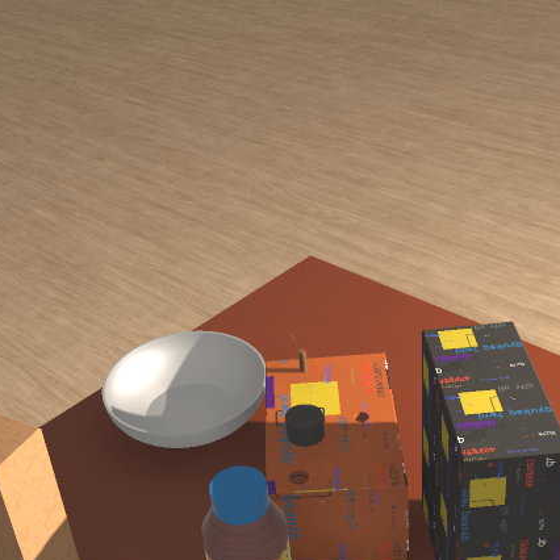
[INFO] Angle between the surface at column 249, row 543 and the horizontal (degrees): 63
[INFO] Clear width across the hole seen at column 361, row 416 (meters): 0.01
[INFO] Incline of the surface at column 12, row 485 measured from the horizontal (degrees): 90
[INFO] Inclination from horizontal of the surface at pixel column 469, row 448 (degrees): 0
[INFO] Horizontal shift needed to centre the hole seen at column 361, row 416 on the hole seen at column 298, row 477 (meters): 0.06
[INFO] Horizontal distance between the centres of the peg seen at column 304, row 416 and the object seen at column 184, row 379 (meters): 0.13
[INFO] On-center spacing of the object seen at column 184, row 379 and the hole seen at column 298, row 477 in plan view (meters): 0.16
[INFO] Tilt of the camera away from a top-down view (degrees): 58
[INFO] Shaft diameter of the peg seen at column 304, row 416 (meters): 0.02
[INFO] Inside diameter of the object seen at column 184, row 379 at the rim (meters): 0.11
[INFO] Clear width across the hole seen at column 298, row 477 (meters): 0.01
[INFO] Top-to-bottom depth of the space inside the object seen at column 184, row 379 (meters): 0.03
